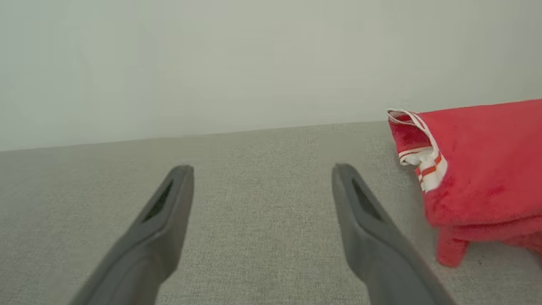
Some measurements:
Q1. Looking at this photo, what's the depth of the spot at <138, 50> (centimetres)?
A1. 56.2

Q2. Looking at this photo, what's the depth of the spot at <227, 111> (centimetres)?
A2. 60.4

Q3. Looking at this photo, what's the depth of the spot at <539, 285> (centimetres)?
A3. 21.8

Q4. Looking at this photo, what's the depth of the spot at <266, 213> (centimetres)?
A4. 30.0

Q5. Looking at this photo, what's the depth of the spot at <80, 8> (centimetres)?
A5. 53.7

